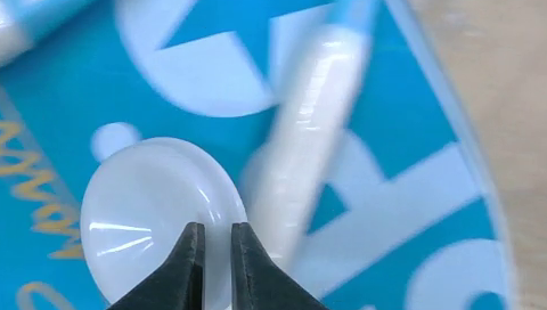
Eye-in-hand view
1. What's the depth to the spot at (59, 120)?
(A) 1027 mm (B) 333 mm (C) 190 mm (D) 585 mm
C
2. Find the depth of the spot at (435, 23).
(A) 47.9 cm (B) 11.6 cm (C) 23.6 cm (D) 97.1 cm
C
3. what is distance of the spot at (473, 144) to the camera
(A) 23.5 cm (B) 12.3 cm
A
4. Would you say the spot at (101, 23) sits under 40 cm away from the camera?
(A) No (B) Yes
B
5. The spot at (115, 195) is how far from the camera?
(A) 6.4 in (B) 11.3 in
A
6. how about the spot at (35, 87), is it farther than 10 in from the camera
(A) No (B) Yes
A
